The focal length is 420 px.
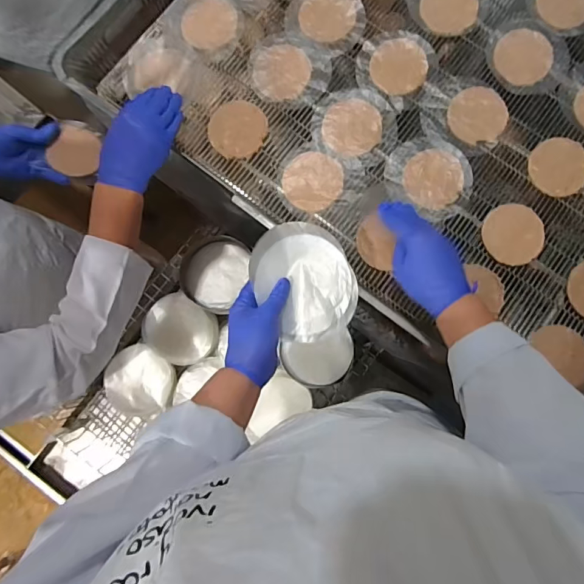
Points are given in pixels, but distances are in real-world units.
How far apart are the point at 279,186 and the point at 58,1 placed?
2.132 ft

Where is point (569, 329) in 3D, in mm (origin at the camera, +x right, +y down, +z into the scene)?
(377, 48, 530)

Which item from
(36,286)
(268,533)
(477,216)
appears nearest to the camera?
(268,533)

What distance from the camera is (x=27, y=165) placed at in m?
0.73

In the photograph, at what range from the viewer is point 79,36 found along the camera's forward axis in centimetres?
88.8

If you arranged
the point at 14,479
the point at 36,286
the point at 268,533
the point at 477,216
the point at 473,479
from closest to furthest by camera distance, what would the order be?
the point at 268,533
the point at 473,479
the point at 477,216
the point at 36,286
the point at 14,479

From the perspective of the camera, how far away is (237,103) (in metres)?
0.62

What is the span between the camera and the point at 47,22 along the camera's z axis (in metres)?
0.87

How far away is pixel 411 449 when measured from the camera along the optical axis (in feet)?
0.84

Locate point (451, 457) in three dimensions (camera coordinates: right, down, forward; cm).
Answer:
(9.5, 9.5, 24.3)

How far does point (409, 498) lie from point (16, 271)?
588 mm

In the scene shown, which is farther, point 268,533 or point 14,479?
point 14,479

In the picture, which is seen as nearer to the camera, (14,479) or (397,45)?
(397,45)

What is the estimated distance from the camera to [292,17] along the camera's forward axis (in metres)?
0.62

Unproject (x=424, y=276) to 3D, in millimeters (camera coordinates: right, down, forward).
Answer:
(164, -22, 491)

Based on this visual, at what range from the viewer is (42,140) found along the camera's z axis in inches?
28.95

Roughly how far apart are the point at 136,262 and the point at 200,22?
37.6 centimetres

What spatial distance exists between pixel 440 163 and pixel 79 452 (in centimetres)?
87.0

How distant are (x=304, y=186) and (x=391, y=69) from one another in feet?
0.72

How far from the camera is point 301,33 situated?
0.61 m

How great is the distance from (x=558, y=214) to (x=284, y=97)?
0.43m

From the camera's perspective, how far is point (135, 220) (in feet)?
2.04

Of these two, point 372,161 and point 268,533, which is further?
point 372,161
